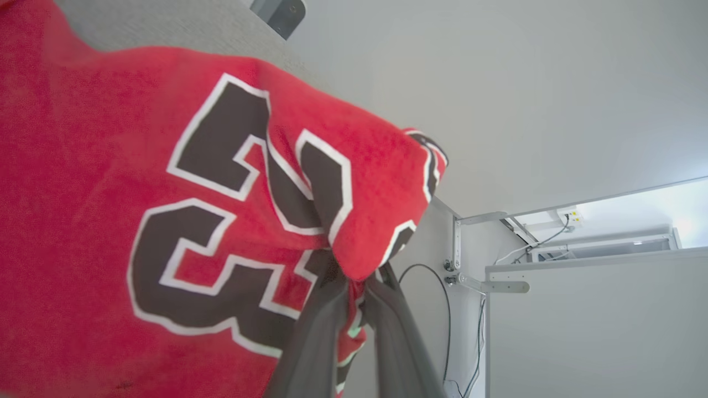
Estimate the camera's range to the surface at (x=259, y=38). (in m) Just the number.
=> 0.279
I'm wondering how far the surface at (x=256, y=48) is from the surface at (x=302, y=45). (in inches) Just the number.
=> 14.0
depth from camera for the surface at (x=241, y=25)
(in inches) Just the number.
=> 10.5
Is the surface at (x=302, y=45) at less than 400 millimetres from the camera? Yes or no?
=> no
